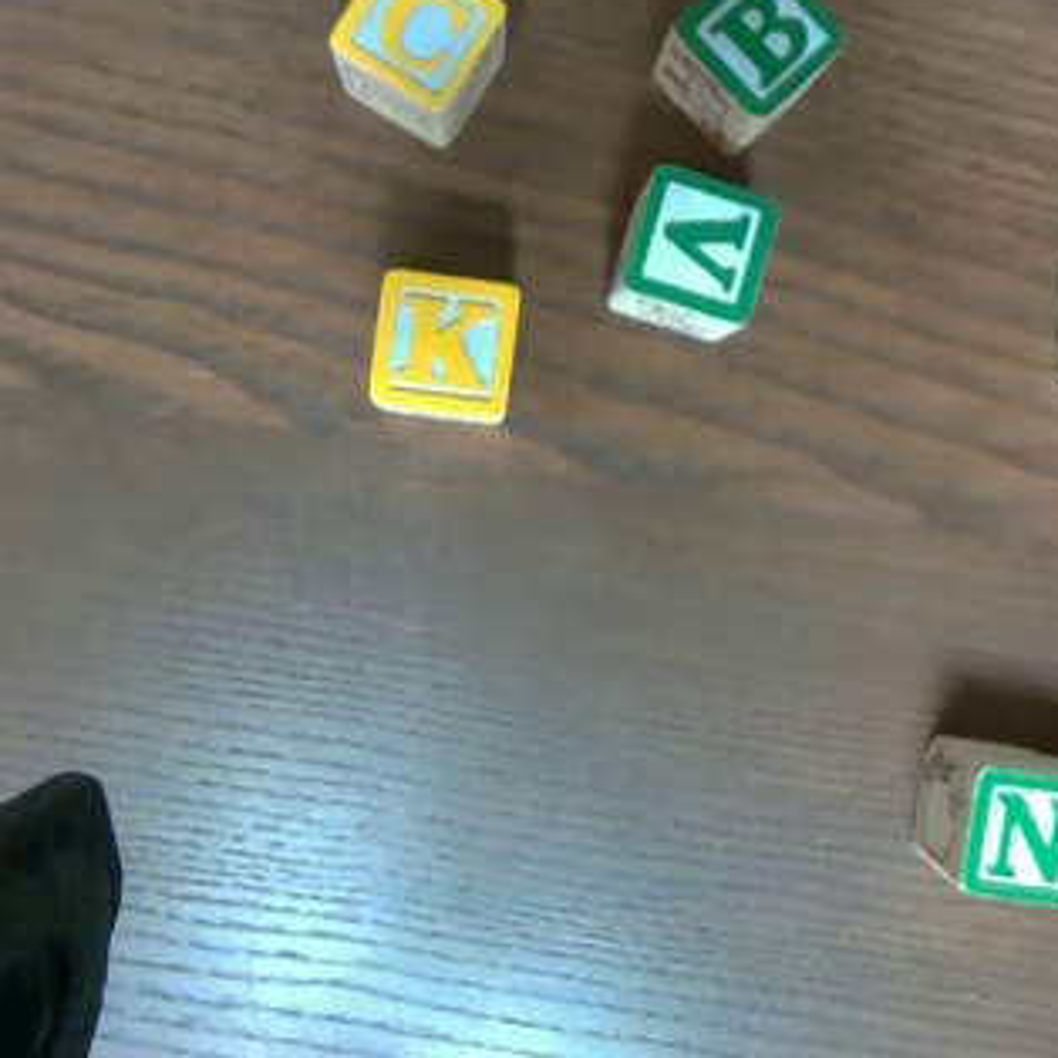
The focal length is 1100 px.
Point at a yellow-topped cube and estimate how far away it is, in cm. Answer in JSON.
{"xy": [446, 318], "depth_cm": 24.0}
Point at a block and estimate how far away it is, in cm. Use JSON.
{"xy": [416, 42], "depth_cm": 24.2}
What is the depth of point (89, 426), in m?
0.261
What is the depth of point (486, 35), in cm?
24.3
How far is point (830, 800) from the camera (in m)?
0.279
